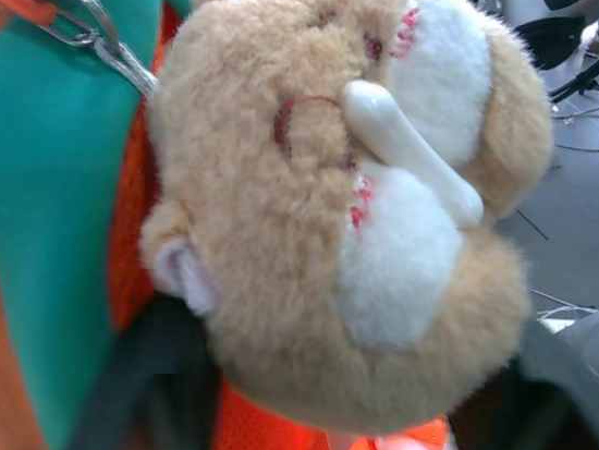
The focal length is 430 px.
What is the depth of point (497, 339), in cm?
6.2
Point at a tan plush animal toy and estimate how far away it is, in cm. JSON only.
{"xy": [349, 205], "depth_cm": 6.3}
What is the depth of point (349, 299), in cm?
6.1
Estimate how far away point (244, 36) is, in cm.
7.0
